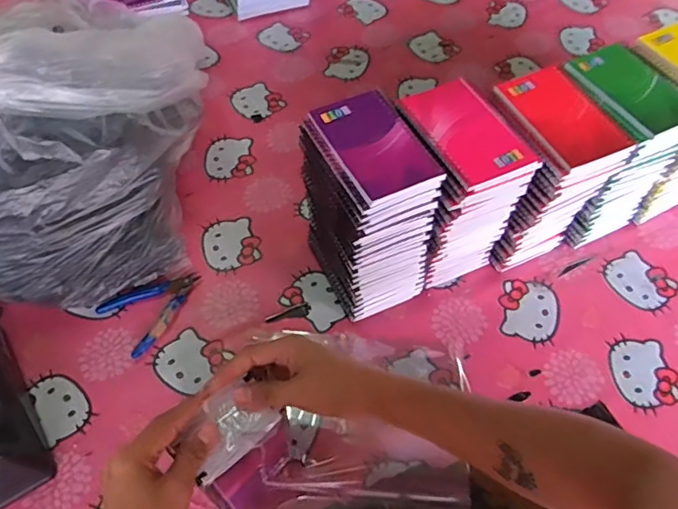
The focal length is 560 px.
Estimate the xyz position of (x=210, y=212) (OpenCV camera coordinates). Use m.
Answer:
(-0.180, -0.059, 0.783)

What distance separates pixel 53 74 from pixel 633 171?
0.638 metres

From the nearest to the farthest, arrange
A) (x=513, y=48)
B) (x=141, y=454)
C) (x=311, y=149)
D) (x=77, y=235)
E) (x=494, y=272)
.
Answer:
(x=141, y=454), (x=311, y=149), (x=77, y=235), (x=494, y=272), (x=513, y=48)

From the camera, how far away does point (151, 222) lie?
706mm

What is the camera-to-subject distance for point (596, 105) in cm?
60.8

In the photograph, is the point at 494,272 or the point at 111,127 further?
the point at 494,272

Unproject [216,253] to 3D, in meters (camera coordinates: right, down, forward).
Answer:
(-0.161, -0.002, 0.739)

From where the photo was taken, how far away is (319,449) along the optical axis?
613 mm

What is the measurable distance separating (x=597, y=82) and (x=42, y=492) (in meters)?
0.740

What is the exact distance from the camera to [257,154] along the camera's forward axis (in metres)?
0.838

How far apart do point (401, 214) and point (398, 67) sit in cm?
50.3

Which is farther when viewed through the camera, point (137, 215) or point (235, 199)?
point (235, 199)

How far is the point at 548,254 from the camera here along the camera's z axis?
76.3cm

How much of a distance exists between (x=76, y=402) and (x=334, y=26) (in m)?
0.755

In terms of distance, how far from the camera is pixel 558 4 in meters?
1.095

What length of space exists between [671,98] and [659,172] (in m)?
0.101

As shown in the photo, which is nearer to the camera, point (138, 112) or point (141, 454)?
point (141, 454)

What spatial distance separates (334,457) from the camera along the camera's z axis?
0.609m

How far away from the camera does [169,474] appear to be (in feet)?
1.419

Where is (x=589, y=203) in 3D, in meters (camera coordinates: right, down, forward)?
(0.304, -0.062, 0.681)

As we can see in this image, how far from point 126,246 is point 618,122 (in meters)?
0.572

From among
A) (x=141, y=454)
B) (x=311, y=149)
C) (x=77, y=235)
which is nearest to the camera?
(x=141, y=454)

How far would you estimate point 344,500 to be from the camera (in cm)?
57.1
